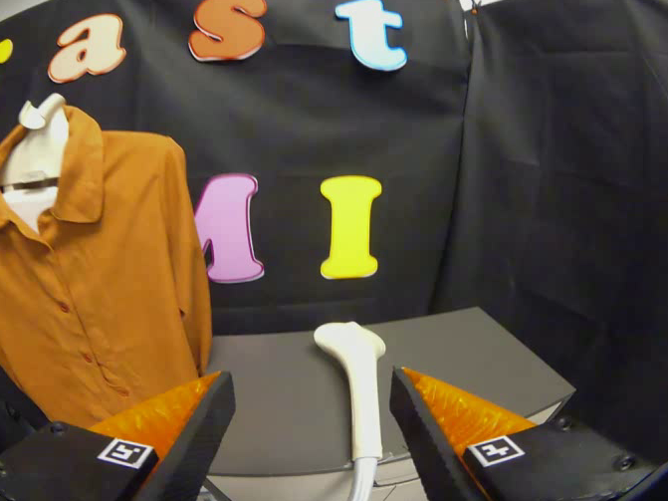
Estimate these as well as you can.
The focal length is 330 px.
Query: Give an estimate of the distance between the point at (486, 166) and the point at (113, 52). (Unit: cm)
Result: The point at (486, 166) and the point at (113, 52) sit about 109.5 centimetres from each other.
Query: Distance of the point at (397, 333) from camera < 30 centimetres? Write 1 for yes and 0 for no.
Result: 0
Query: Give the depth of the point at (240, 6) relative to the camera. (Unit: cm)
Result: The camera sees the point at (240, 6) at a depth of 57.1 centimetres.
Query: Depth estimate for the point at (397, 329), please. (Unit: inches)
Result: The distance from the camera to the point at (397, 329) is 22.4 inches.
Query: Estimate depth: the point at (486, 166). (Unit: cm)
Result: The distance between the lens and the point at (486, 166) is 87.9 centimetres.
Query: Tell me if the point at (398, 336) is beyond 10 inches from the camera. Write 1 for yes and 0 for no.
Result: 1
